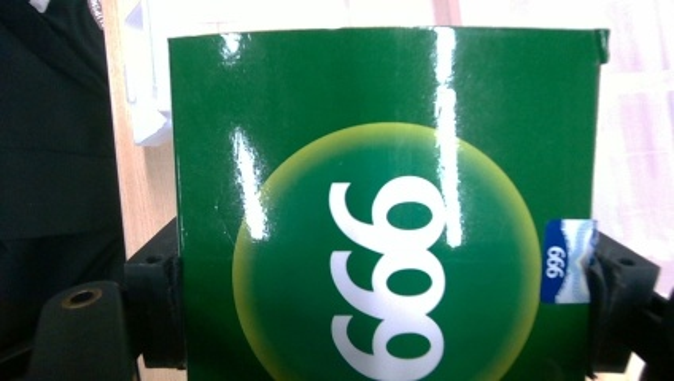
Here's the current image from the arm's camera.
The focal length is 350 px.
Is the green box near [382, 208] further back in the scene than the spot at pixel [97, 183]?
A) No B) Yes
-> A
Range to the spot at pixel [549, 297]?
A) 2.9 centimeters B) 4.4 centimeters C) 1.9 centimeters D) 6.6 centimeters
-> D
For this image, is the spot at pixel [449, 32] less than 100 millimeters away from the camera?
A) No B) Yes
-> B
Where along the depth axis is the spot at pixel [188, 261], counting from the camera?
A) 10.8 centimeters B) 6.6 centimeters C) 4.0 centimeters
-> B
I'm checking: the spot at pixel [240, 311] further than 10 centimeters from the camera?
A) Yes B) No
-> B
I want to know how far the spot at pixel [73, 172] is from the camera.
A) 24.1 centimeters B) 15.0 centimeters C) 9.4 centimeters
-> A
